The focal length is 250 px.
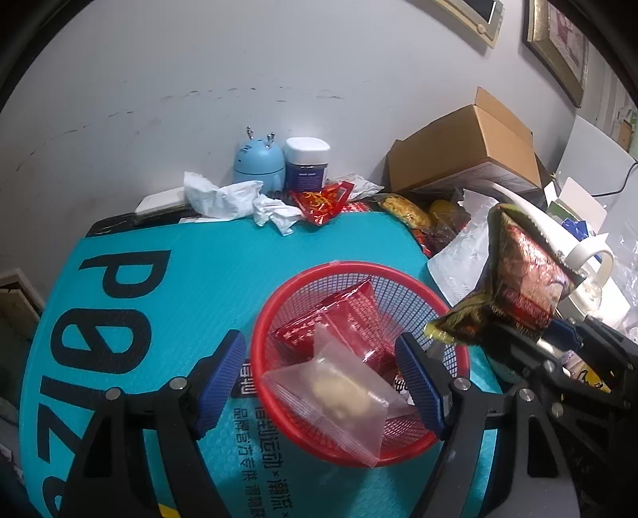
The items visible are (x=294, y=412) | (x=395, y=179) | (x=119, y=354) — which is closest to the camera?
(x=294, y=412)

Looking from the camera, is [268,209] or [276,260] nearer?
[276,260]

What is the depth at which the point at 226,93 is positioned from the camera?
0.292m

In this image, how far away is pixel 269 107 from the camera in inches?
12.97

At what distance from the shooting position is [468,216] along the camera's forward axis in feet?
0.983

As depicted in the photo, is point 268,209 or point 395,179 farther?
point 395,179

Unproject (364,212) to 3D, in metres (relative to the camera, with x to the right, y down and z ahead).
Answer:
(0.078, -0.095, 0.397)

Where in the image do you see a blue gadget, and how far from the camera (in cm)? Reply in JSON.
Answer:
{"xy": [259, 163], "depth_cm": 33.1}

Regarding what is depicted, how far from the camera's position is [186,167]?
0.357m

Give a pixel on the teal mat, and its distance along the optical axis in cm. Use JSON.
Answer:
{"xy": [199, 255], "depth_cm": 29.4}

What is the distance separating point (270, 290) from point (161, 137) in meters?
0.319

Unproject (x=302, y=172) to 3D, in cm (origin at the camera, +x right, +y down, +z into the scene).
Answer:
(-2.4, -15.5, 37.0)

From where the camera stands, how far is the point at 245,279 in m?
0.278

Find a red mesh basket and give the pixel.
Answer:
(351, 267)

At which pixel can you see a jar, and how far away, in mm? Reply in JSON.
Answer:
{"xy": [307, 163], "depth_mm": 361}

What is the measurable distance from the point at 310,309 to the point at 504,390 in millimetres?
246

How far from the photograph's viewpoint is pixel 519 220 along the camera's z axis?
0.102 m

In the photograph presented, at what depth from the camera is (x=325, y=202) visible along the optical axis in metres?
0.356

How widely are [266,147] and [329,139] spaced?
0.428 ft

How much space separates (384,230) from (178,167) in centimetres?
36.6

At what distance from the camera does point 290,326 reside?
186 mm
